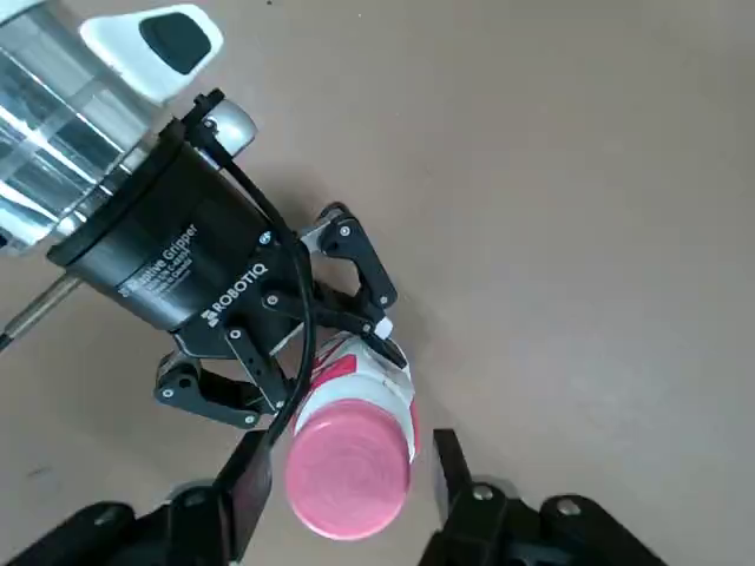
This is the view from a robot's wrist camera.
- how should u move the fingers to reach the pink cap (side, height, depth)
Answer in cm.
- left by 0.2 centimeters, down by 0.3 centimeters and back by 1.0 centimeters
